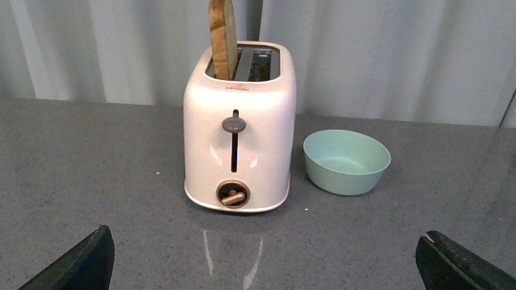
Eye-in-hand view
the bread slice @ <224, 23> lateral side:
left
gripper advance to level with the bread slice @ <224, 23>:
36.9 centimetres
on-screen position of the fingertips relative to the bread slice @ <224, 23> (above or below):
below
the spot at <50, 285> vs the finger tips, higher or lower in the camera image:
lower
